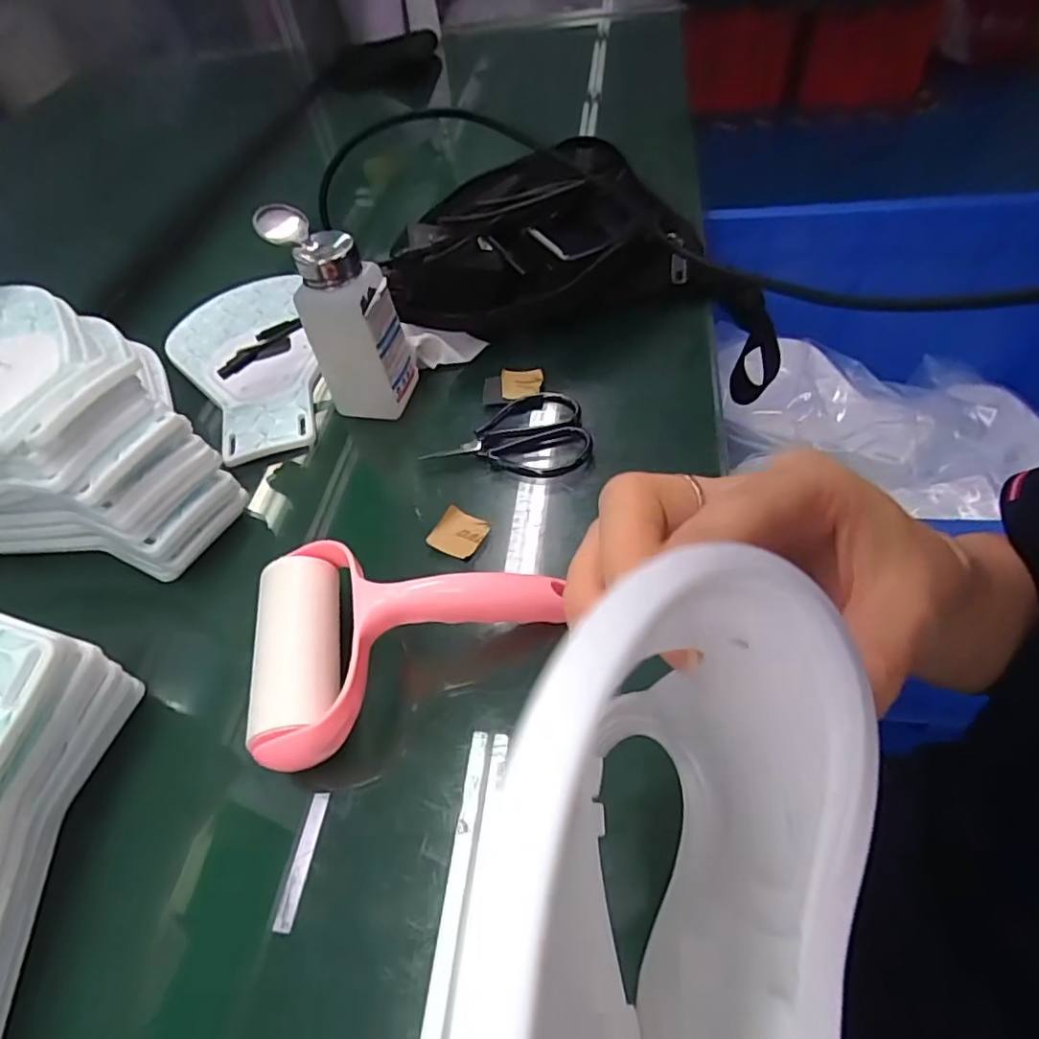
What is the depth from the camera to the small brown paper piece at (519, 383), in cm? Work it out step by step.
Edges: (500, 382), (543, 382)
Actual size across the line of sight ≈ 3.4 cm
Apparent size = 543 - 500 = 43 px
Focal length ≈ 600 px
Depth = focal length × actual size / apparent size = 600 × 3.4 / 43 = 47.4 cm
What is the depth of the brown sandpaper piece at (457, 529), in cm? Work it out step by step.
Edges: (470, 515), (445, 554)
Actual size across the line of sight ≈ 3.0 cm
Apparent size = √((470 - 445)² + (554 - 515)²) = 46 px
Depth = focal length × actual size / apparent size = 600 × 3.0 / 46 = 39.1 cm
